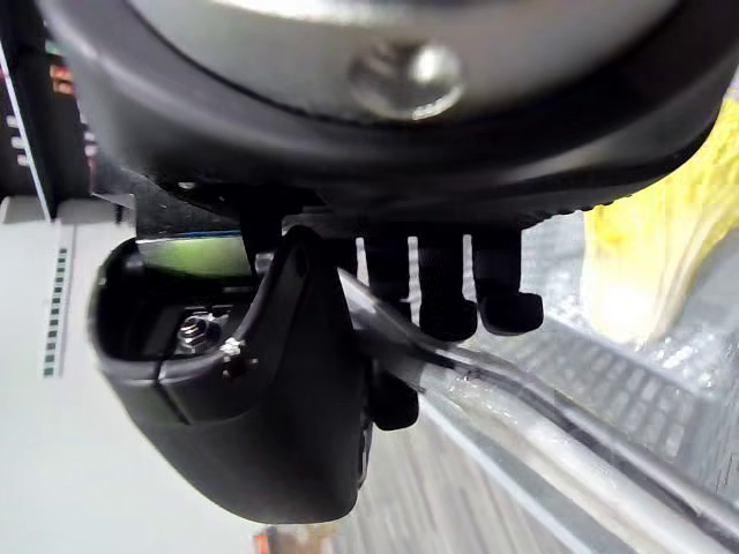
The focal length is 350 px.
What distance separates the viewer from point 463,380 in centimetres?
8.4

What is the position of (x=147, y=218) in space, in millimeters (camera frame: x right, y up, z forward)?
(-40, 11, 61)

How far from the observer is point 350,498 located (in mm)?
82

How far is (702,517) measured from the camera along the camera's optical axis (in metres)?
0.063

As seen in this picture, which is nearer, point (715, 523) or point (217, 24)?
point (217, 24)

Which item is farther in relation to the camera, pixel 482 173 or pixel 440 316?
pixel 440 316

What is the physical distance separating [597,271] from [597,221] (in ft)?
0.114

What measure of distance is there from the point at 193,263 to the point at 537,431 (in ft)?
0.254

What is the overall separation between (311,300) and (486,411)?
48mm

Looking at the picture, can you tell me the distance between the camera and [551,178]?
56 millimetres

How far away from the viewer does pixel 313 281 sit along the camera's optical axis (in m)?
0.067

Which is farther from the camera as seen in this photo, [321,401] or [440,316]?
[440,316]

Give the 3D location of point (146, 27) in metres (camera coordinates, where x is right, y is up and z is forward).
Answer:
(-0.027, 0.030, 0.041)

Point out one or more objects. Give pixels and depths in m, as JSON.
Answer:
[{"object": "handle bar", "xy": [519, 405], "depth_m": 0.078}, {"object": "cabbage", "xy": [658, 253], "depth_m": 0.210}]

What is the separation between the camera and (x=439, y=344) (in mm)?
90

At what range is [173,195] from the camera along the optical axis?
0.061 m

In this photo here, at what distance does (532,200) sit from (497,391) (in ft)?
0.143

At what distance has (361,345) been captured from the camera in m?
0.096
